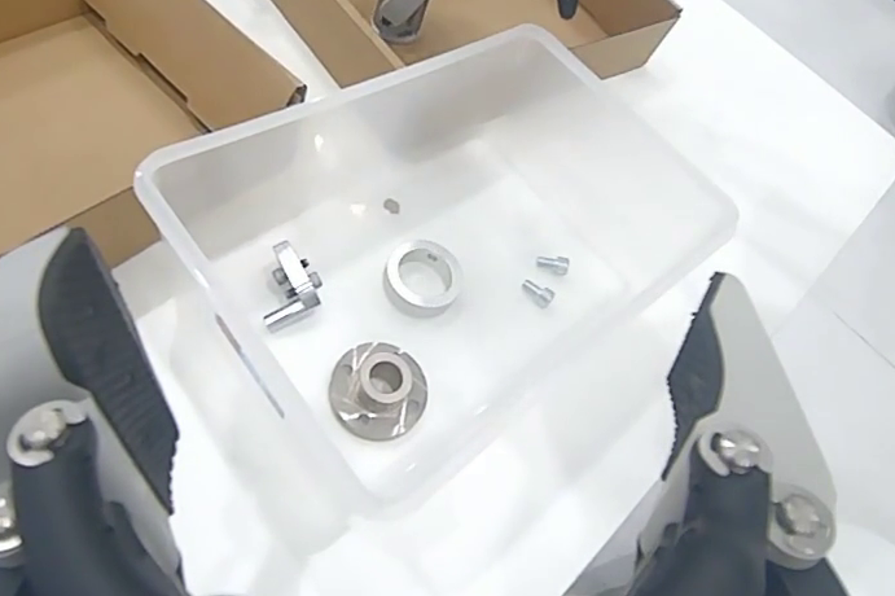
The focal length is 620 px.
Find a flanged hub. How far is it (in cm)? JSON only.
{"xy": [373, 385], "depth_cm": 35.9}
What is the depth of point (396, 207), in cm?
44.1
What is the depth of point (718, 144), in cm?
57.9
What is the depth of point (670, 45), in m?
0.650
